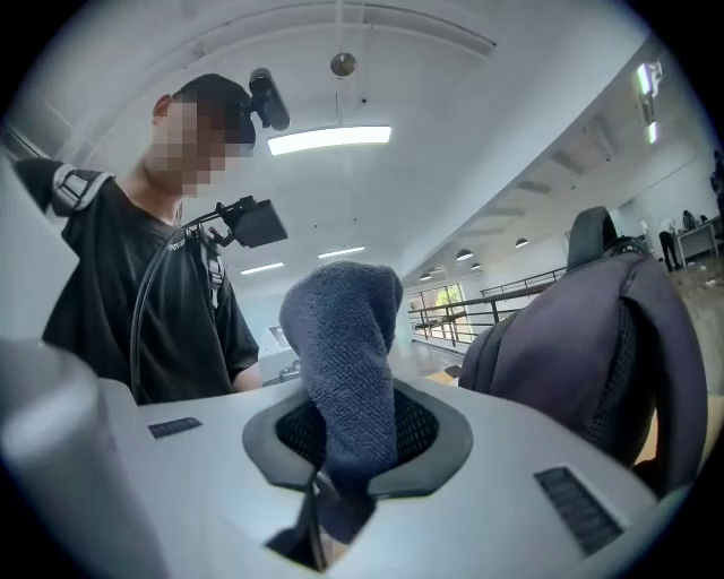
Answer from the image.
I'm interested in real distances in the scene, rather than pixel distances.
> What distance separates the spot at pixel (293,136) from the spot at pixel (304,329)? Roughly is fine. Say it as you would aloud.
one hundred eighty-eight centimetres
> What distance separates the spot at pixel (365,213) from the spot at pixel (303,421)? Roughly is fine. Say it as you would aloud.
four hundred twenty-eight centimetres
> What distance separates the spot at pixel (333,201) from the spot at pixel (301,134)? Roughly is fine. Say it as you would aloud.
two hundred nineteen centimetres
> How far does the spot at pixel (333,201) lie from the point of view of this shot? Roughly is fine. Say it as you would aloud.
three hundred thirty-five centimetres
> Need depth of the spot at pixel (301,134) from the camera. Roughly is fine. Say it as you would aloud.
one hundred twenty centimetres
